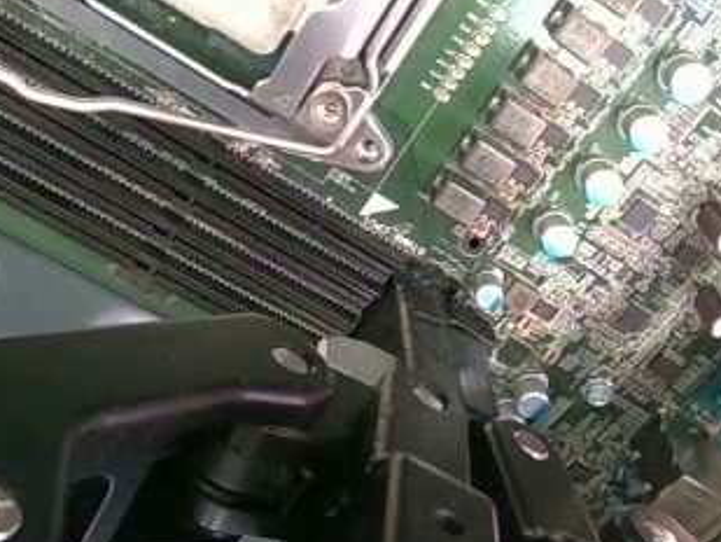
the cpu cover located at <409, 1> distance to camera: 18.5cm
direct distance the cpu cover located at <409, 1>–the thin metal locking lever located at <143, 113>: 5.9cm
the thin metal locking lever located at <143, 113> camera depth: 19.8cm
